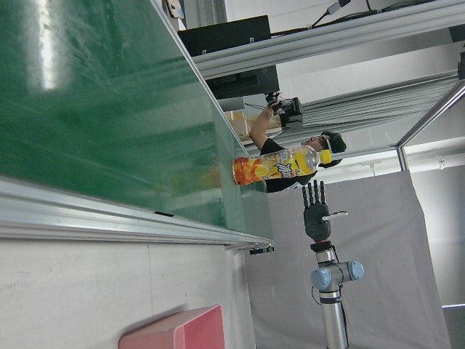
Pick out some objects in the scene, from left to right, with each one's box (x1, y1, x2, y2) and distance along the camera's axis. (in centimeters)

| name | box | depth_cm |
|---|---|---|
| pink plastic bin | [118, 305, 225, 349] | 83.9 |
| orange drink bottle | [232, 145, 331, 185] | 78.4 |

